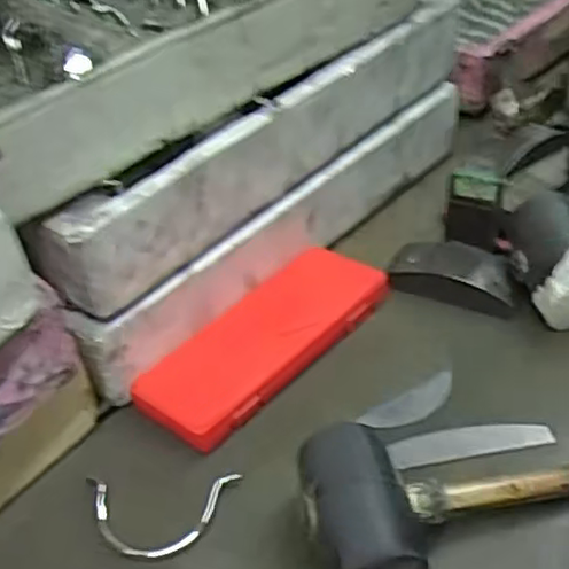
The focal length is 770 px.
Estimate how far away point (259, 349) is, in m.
0.681
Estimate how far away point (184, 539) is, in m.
0.577
